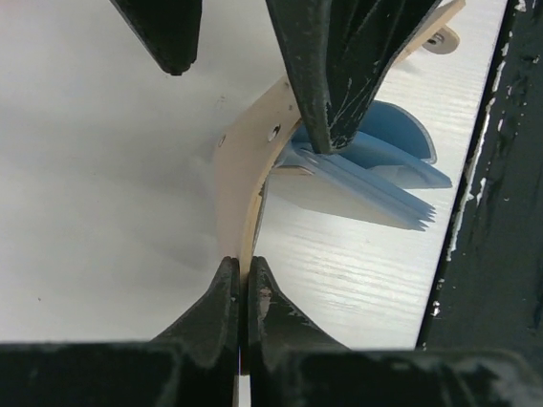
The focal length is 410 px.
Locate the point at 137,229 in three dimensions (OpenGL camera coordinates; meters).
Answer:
(-0.078, -0.015, -0.235)

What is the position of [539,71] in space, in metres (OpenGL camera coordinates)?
(0.150, 0.074, -0.240)

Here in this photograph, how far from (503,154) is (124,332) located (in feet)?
0.80

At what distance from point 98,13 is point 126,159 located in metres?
0.08

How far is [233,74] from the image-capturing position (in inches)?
9.14

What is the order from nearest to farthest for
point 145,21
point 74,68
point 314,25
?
point 314,25, point 145,21, point 74,68

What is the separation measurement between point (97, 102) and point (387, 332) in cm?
21.5

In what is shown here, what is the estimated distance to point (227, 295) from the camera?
102 millimetres

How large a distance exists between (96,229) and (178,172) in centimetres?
5.9

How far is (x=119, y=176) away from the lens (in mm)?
233

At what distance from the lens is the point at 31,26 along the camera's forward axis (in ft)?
0.74

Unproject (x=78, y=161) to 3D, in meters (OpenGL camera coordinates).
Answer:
(-0.110, 0.024, -0.231)

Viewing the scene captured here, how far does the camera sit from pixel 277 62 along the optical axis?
0.764 feet

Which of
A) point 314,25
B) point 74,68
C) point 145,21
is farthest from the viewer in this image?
point 74,68

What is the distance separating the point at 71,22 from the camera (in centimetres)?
22.6

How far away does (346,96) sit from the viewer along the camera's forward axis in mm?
105

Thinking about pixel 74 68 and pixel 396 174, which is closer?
pixel 396 174

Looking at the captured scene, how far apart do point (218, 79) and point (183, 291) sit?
12.3 centimetres

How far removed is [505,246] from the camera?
24.5cm

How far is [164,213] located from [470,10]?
206 millimetres

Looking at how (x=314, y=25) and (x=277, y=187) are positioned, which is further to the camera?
(x=277, y=187)

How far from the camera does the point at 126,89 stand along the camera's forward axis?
0.23 meters
